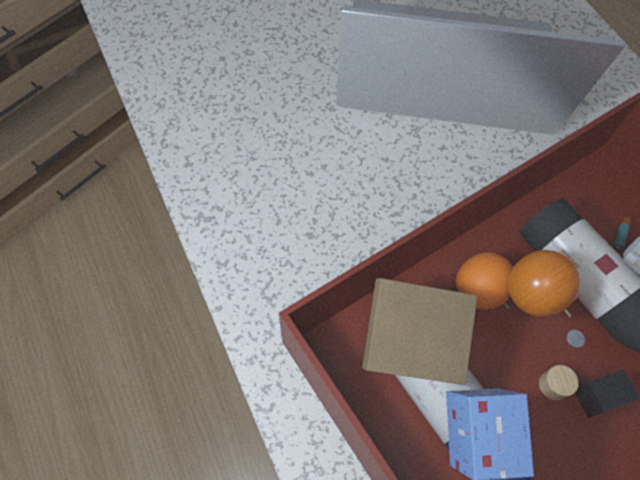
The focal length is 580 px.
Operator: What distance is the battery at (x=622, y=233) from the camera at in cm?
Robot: About 82.3 cm
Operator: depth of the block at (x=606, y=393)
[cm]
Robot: About 69.0 cm
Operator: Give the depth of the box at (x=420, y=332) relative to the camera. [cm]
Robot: About 63.8 cm
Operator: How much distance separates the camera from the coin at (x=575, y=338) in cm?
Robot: About 76.5 cm
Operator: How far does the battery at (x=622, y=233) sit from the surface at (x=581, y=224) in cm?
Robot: About 10.9 cm
